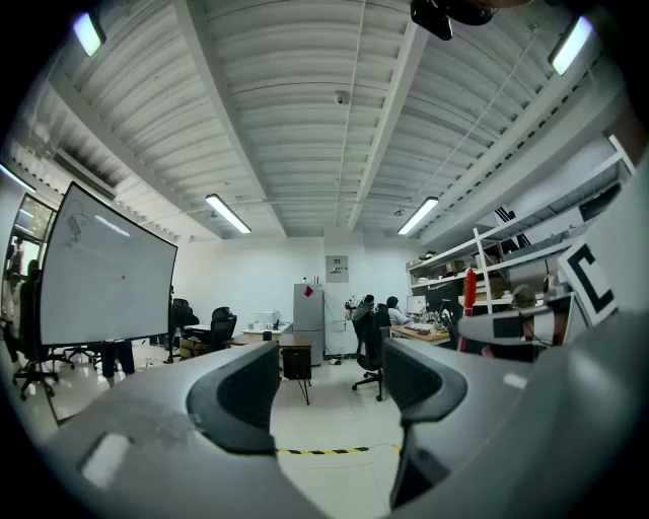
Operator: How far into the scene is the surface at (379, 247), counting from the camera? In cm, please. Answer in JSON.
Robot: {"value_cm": 353.6}
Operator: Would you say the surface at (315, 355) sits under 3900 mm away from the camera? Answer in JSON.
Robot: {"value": true}
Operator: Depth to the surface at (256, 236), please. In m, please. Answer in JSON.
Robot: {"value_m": 3.421}
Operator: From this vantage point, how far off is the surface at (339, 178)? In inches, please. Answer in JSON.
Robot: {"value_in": 79.2}
